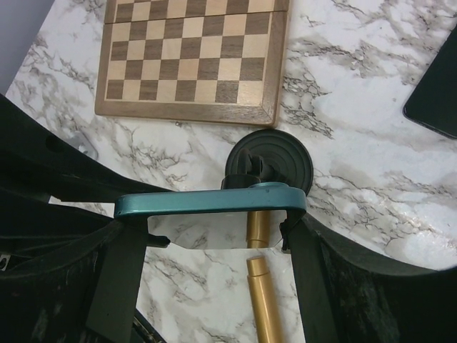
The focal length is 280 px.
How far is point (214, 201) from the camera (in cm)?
9.2
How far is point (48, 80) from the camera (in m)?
0.510
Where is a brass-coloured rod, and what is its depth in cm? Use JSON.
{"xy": [263, 300], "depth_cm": 34.0}
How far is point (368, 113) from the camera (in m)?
0.335
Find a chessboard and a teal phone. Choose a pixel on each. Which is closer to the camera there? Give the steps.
Chessboard: pixel (193, 57), depth ≈ 38.5 cm
Teal phone: pixel (214, 202), depth ≈ 9.2 cm
Depths: 9.2 < 38.5
Answer: teal phone
